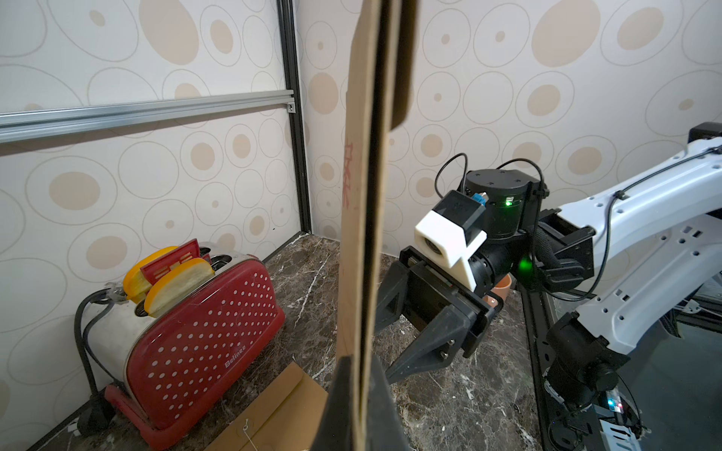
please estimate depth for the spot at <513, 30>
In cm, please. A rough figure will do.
From where the picture was taken, the spot at <513, 30> is about 52 centimeters away.
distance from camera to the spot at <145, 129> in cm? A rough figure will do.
The estimated depth of the spot at <145, 129> from the camera is 48 centimeters.
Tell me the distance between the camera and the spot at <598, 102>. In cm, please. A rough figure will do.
Relative to the camera, the spot at <598, 102> sits at a depth of 51 centimeters.
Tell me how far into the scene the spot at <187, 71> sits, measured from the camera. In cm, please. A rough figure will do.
The z-distance from the camera to the spot at <187, 71> is 52 centimeters.
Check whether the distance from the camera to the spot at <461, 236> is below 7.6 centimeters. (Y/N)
N
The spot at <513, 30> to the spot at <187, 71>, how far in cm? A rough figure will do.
The spot at <187, 71> lies at a distance from the spot at <513, 30> of about 68 centimeters.
